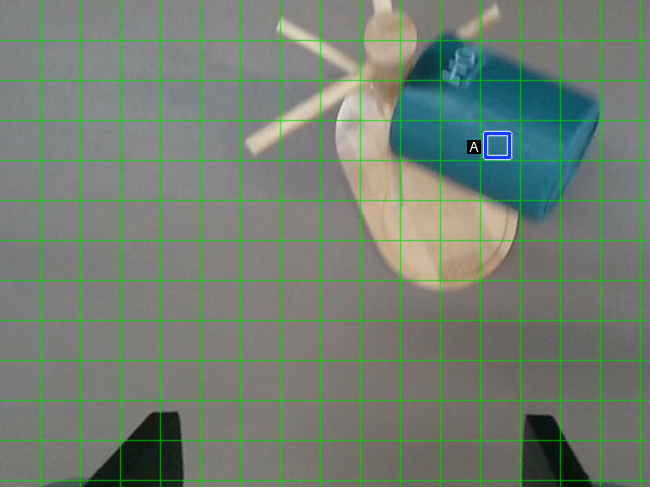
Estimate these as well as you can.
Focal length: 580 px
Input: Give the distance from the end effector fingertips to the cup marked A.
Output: The gap is 0.188 m.
